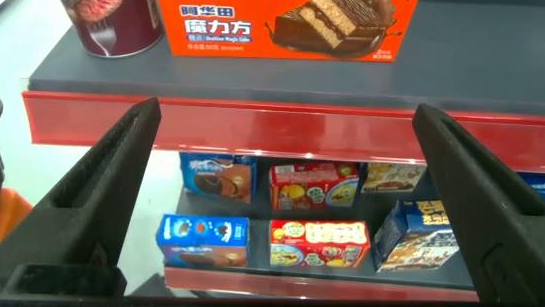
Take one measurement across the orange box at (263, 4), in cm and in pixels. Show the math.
Physical size ≈ 16.8 cm
Opposite edges: (160, 4), (415, 4)
Size in the image = 415 − 160 = 255 px
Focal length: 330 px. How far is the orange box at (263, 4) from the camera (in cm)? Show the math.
Distance from the camera = focal length × physical size ÷ size in the image = 330 × 16.8 ÷ 255 = 21.7 cm
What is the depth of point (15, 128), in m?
1.332
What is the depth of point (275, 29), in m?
0.231
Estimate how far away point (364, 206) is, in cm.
57.9
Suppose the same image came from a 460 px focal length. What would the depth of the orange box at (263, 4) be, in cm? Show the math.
Distance from the camera = focal length × physical size ÷ size in the image = 460 × 16.8 ÷ 255 = 30.3 cm
